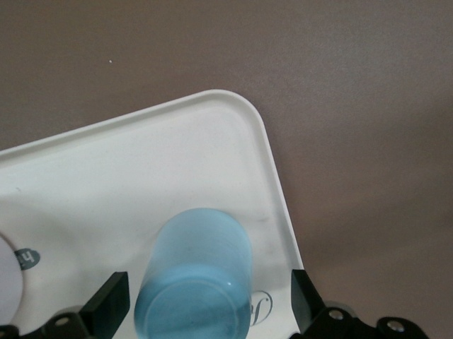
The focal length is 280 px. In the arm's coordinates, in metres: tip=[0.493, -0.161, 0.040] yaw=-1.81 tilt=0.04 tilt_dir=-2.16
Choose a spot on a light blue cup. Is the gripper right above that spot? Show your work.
Light blue cup: at (196, 273)
Where the gripper would land: (211, 276)
Gap right in the image ≈ -0.005 m
Gap up in the image ≈ 0.020 m
Image right, in the arm's axes = (cos(yaw), sin(yaw)) = (cos(-1.81), sin(-1.81)) = (-0.237, -0.972)
Image up, in the arm's axes = (-sin(yaw), cos(yaw)) = (0.972, -0.237)
Move = gap right × image right + gap up × image up = -0.005 × (-0.237, -0.972) + 0.020 × (0.972, -0.237) = (0.021, 0.000) m
Goal = tip + move = (0.493, -0.161) + (0.021, 0.000) = (0.514, -0.161) m
Length of the move = √(0.021² + 0.000²) = 0.021 m
Lined up (within 0.02 m)? 0.021 ≥ 0.02, so no
